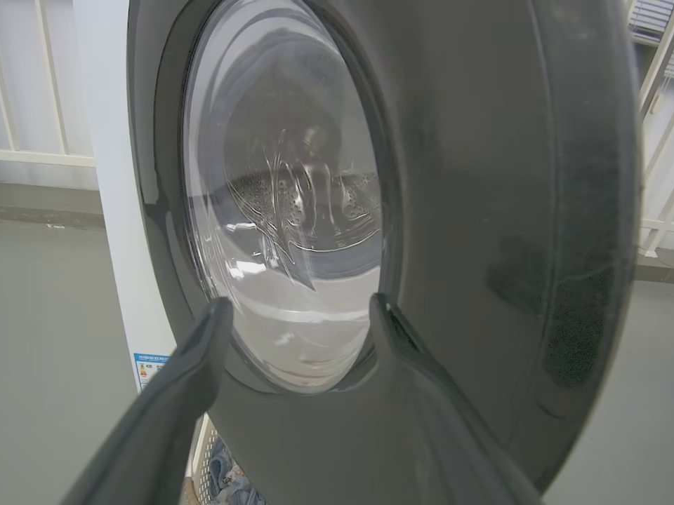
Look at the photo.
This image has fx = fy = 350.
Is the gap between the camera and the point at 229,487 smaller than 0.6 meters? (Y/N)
Y
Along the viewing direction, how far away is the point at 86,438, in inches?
The point at 86,438 sits about 20.5 inches away.
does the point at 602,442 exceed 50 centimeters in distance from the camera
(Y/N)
Y
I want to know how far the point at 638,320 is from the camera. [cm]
It's 112.2 centimeters away.
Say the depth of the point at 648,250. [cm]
Depth: 138.1 centimeters.
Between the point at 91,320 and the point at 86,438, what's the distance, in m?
I'd say 0.316 meters.
